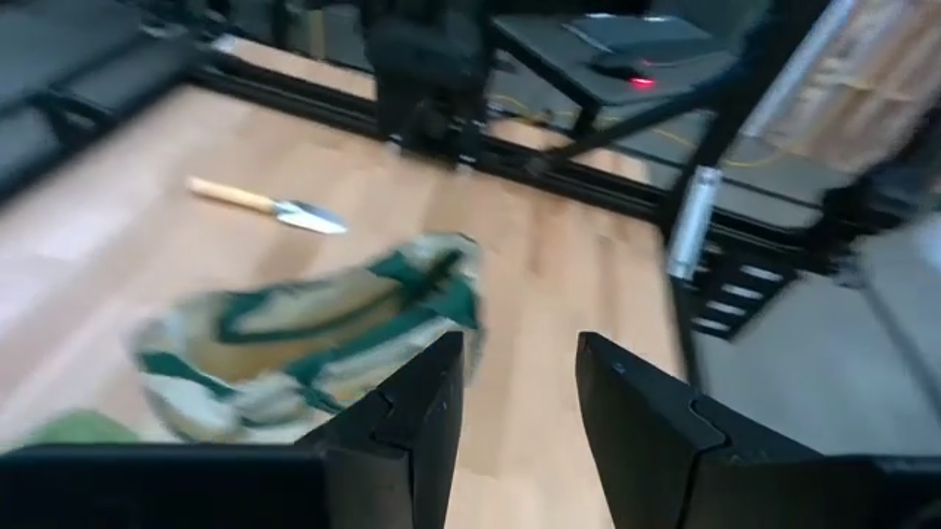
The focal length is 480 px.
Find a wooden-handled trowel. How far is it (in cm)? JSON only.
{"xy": [268, 206], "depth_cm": 55.0}
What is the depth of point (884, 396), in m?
1.925
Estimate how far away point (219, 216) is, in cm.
53.2
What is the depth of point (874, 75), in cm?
306.8
